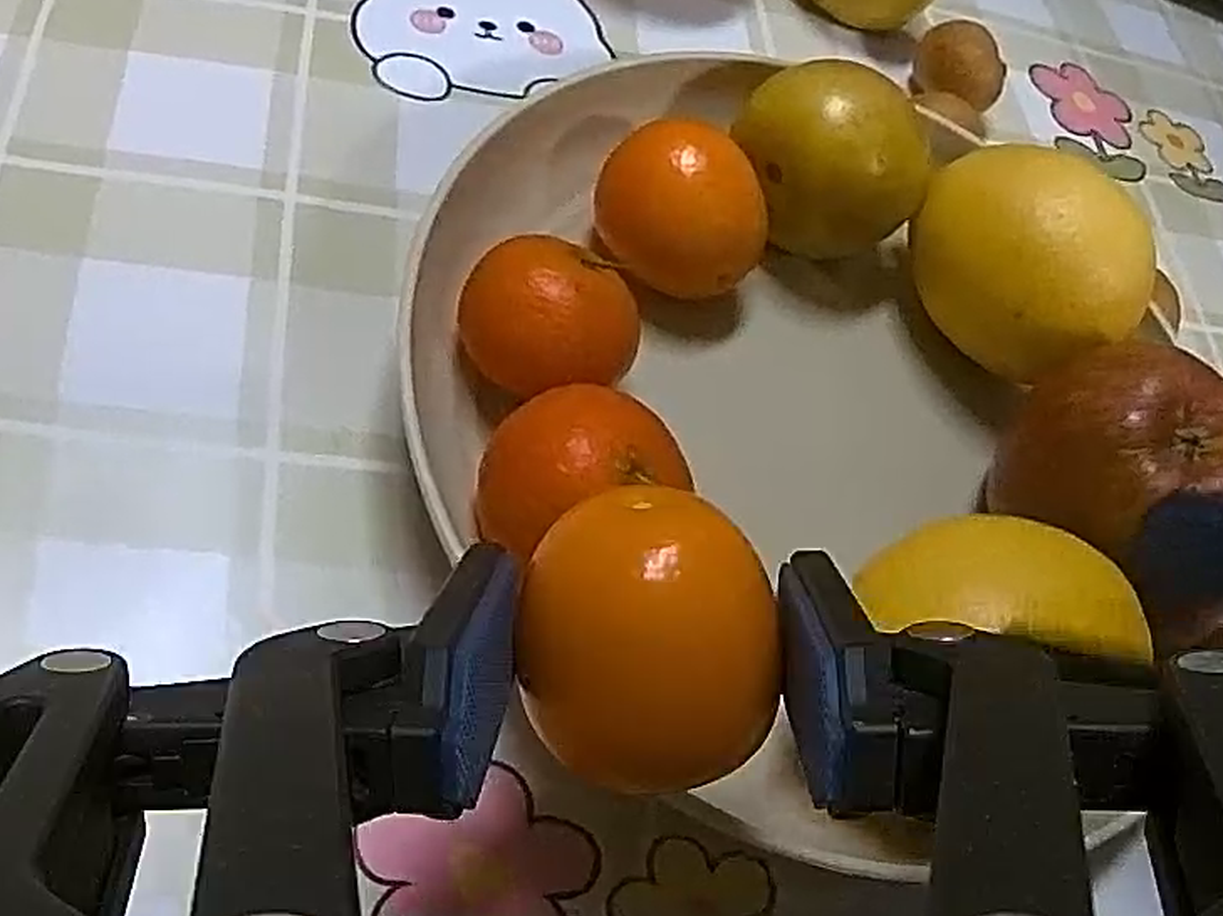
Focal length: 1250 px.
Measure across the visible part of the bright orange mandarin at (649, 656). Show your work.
Actual size: about 3.6 cm
Edge pixels: (649, 484), (649, 794)
Apparent size = 794 - 484 = 310 px
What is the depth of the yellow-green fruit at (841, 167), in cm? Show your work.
Actual size: about 4.6 cm
Edge pixels: (807, 62), (869, 251)
Apparent size = sqrt((869 - 807)^2 + (251 - 62)^2) = 199 px
Distance from the camera = focal length * actual size / apparent size = 1250 * 4.6 / 199 = 28.9 cm
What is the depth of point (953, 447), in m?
0.280
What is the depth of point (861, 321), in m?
0.294
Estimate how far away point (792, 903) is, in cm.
20.0
